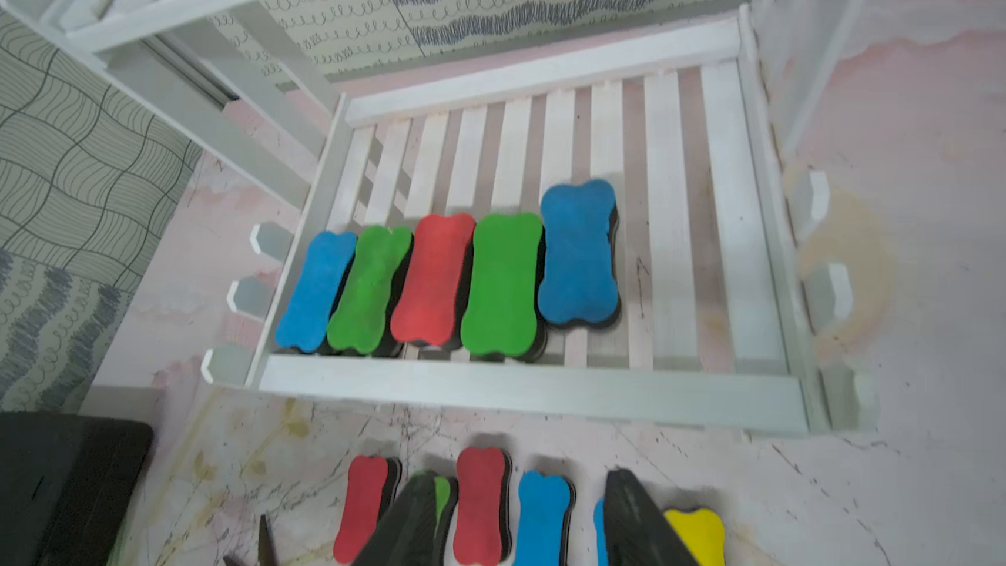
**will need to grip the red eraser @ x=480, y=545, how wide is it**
3.7 centimeters

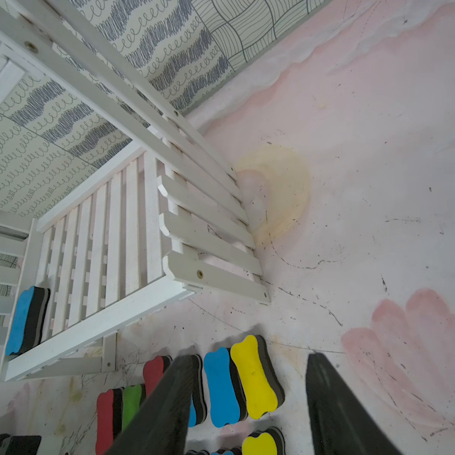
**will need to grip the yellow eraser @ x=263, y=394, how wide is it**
3.7 centimeters

